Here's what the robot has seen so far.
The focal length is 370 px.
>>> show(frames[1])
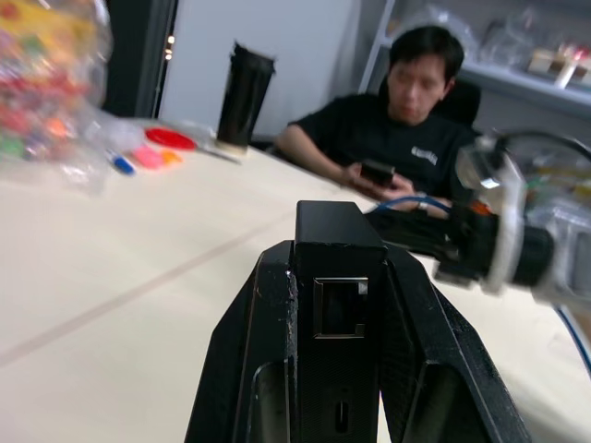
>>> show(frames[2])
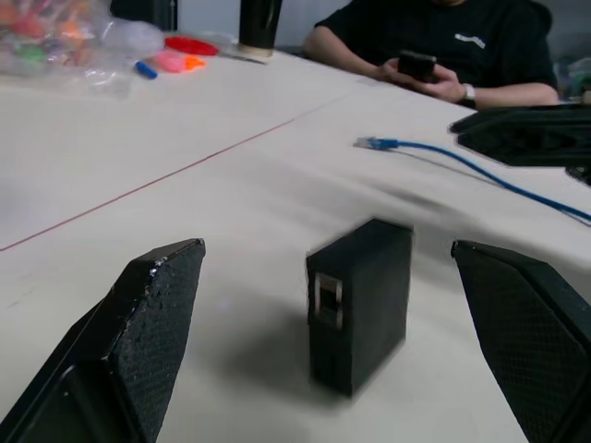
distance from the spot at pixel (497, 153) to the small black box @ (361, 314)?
5.8 inches

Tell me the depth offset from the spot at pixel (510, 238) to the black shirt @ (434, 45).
25.4 inches

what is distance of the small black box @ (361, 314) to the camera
4.9 inches

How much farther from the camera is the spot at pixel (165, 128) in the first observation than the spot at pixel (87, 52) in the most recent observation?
12.3 inches

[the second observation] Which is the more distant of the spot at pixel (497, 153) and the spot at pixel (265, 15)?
The spot at pixel (265, 15)

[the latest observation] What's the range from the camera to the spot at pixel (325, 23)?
37.9 inches

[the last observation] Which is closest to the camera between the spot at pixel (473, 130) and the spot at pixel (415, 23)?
The spot at pixel (473, 130)

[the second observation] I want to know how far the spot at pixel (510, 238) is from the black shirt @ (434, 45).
31.9 inches

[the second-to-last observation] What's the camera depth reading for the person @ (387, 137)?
39.4 inches

